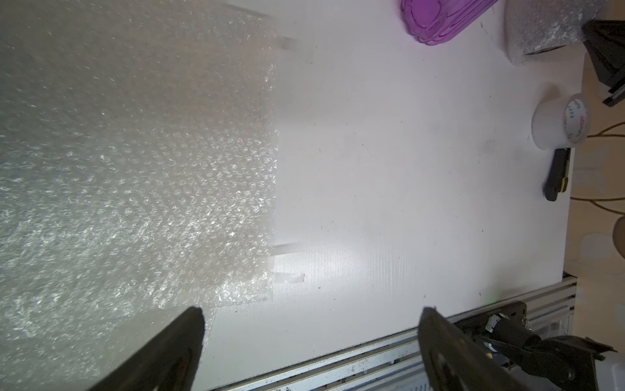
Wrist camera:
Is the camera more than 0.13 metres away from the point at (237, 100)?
Yes.
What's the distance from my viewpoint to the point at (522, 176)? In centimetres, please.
About 45.5 centimetres.
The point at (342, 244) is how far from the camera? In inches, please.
About 12.7 inches.
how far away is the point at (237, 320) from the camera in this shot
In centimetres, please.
About 27.8 centimetres.
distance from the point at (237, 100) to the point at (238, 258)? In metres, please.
About 0.178 metres.
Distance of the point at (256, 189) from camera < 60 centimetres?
Yes.
